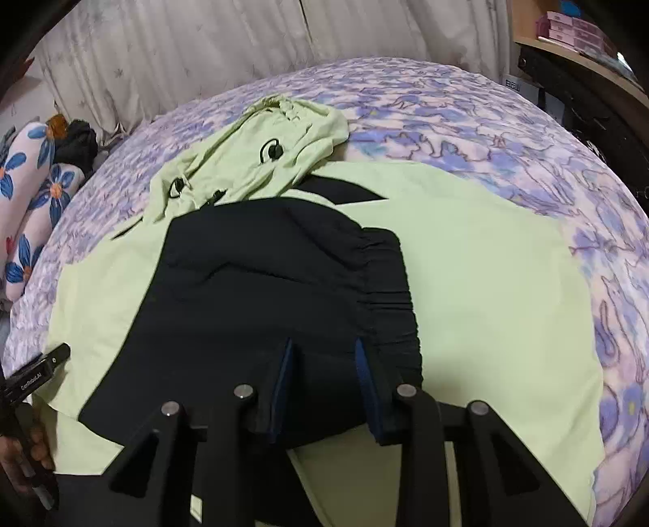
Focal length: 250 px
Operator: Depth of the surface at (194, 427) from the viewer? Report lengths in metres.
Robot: 0.061 metres, roughly.
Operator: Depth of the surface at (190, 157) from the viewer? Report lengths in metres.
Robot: 0.294 metres, roughly.
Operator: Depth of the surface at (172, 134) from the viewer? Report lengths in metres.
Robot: 0.468 metres, roughly.
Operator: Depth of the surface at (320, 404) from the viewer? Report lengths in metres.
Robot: 0.103 metres, roughly.
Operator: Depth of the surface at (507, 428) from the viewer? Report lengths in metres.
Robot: 0.053 metres, roughly.
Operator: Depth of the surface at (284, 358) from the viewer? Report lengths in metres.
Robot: 0.098 metres, roughly.
